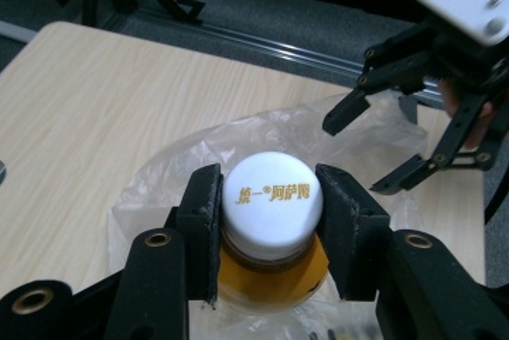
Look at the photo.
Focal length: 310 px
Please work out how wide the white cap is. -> 28mm
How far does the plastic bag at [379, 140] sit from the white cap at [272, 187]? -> 276mm
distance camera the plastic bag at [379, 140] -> 326mm
